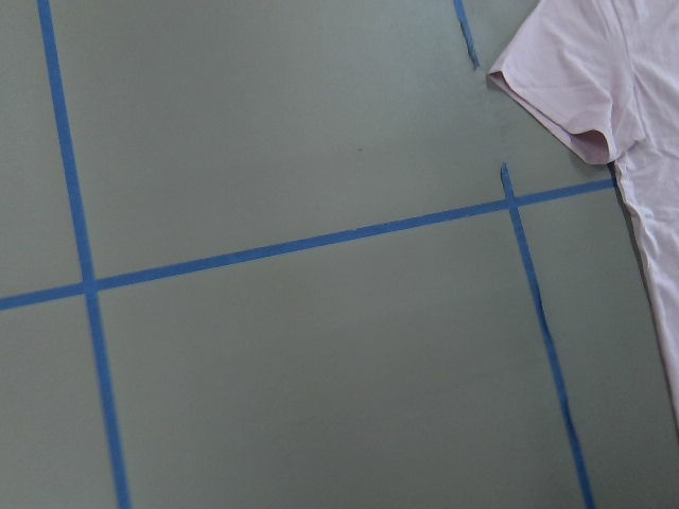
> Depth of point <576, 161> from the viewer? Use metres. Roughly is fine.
It's about 0.52 metres away.
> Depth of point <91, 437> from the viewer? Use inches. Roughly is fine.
16 inches from the camera.
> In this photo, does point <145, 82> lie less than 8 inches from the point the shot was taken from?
no
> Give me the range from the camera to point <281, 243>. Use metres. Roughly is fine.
That's 0.45 metres.
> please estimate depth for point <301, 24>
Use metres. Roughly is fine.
Its depth is about 0.48 metres.
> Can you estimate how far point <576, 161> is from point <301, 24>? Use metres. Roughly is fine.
Roughly 0.32 metres in a straight line.
